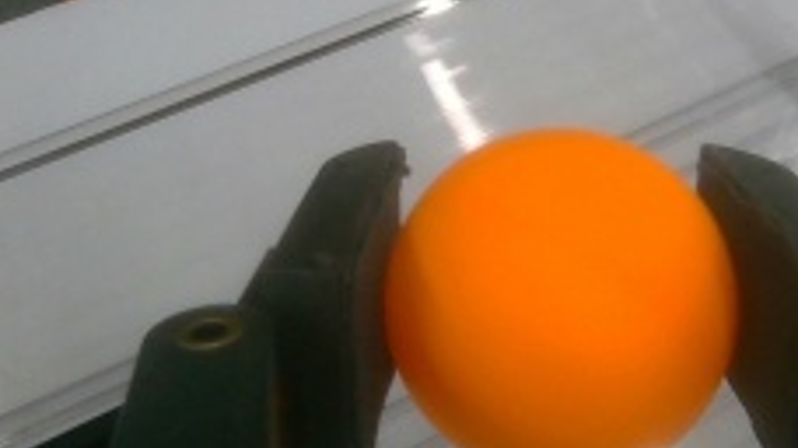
In reality, the orange ball near x=558, y=271 is 0.037 m wide.
The z-distance from the camera to the orange ball near x=558, y=271 is 0.078 m.
